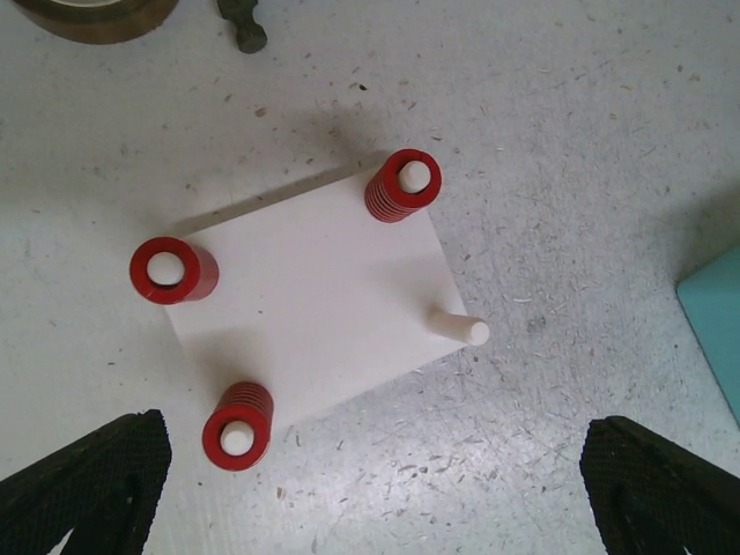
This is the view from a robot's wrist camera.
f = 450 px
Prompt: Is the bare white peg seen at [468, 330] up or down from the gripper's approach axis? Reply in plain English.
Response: To aim directly at the bare white peg seen at [468, 330], the end effector must shift, in its own frame, down.

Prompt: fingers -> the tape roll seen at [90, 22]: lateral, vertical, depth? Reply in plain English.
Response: 0.153 m left, 0.094 m up and 0.195 m forward from the fingertips.

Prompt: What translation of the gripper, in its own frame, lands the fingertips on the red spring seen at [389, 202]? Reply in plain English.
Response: Head 0.004 m right, 0.011 m up and 0.148 m forward.

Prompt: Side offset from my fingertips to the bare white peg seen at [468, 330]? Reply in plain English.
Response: Approximately 0.042 m right.

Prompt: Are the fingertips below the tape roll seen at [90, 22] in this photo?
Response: Yes.

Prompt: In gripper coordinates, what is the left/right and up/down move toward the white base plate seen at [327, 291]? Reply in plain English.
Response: To center the white base plate seen at [327, 291] on the tool axis, the gripper moves 0.031 m left and 0.045 m down.

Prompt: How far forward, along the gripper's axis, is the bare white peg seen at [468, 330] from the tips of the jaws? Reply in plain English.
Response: 0.114 m.

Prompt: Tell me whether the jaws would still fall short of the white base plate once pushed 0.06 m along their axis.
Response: yes

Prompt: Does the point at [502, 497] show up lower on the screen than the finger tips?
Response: Yes.

